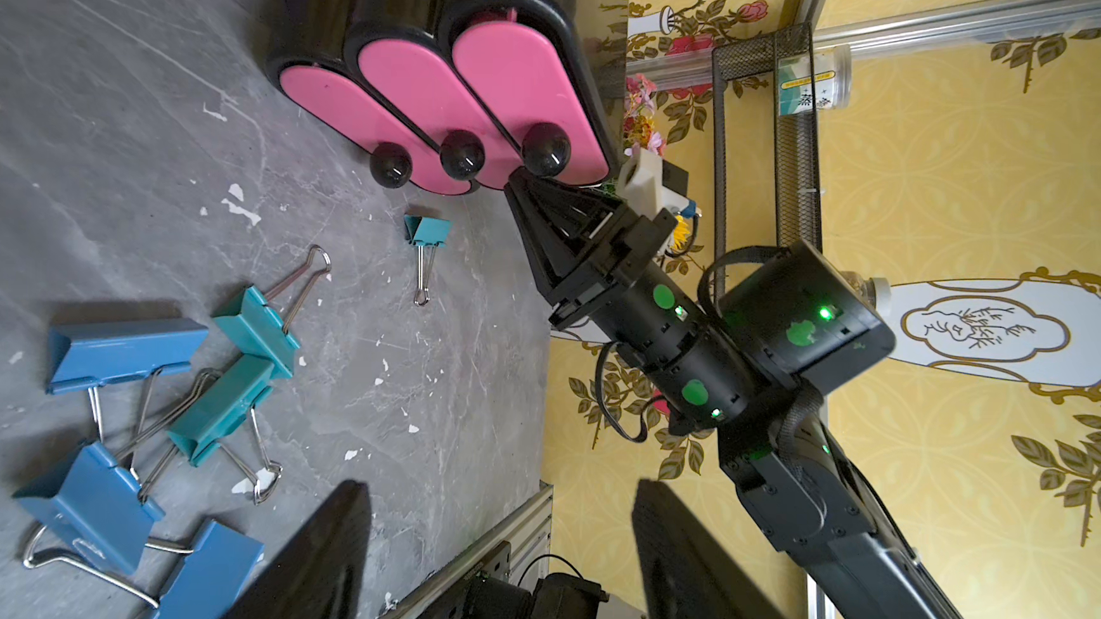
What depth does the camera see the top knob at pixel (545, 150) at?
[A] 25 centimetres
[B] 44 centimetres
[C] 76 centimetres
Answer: A
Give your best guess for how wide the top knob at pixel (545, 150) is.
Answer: 3 centimetres
